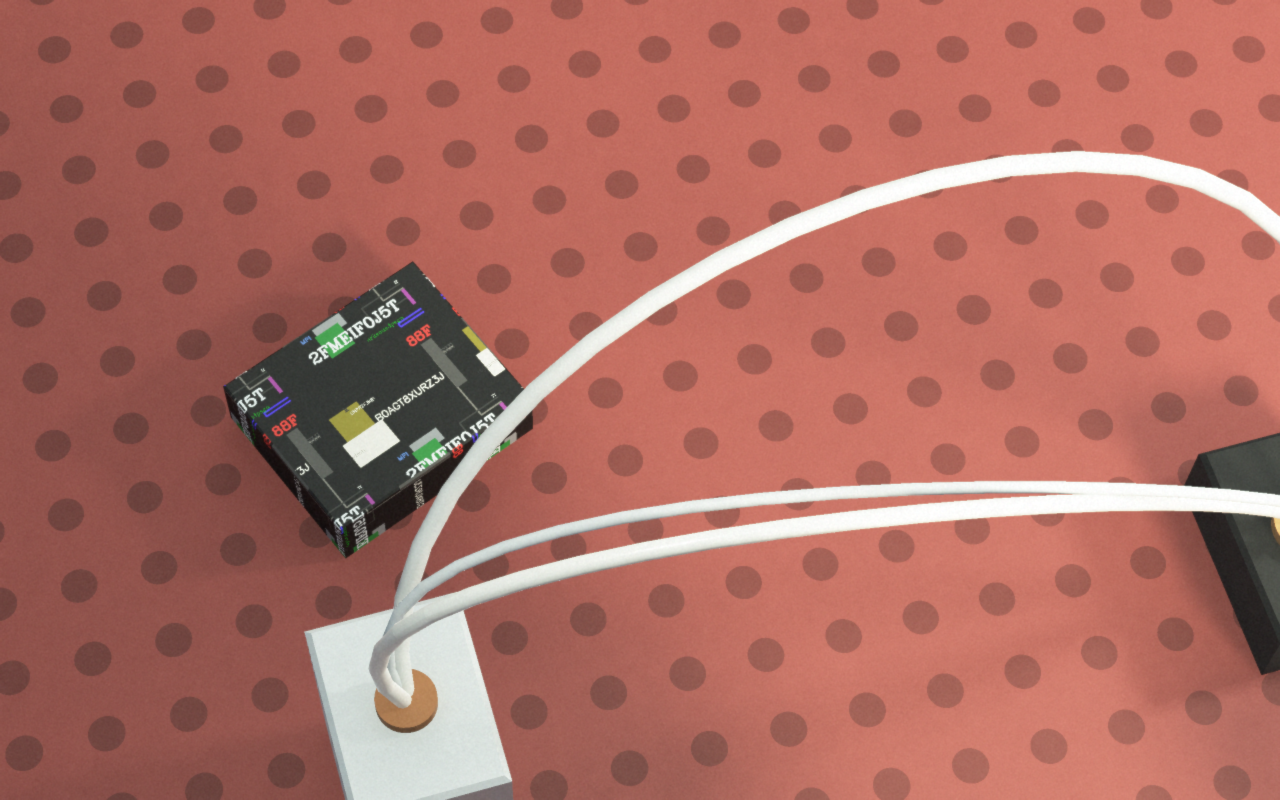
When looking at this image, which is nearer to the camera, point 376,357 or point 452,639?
point 452,639

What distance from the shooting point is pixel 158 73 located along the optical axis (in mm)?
1112

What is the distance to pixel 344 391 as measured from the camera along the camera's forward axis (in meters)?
1.016

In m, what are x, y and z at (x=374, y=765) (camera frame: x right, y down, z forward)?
(-0.086, 0.118, 0.878)

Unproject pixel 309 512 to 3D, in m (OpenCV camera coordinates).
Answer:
(-0.124, 0.042, 1.020)

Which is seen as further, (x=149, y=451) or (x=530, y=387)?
(x=149, y=451)

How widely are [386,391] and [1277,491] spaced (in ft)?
1.084

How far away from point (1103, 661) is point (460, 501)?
0.246 m

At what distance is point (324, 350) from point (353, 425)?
0.034 m

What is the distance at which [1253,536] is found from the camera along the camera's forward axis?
38.93 inches

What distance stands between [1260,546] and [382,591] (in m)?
0.321

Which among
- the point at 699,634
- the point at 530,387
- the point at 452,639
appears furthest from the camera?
the point at 699,634

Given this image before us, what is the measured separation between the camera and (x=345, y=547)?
39.59 inches

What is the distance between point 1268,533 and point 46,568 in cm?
44.9

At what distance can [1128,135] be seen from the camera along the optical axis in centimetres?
110.8

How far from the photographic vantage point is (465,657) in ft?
2.937

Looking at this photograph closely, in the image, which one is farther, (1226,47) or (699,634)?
(1226,47)

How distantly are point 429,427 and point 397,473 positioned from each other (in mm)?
22

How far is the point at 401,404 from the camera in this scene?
3.326ft

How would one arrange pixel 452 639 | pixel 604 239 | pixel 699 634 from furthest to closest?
1. pixel 604 239
2. pixel 699 634
3. pixel 452 639

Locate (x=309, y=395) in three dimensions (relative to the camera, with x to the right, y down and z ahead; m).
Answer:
(-0.123, -0.002, 1.015)

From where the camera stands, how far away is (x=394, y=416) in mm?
1012

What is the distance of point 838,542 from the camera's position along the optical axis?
1022 mm
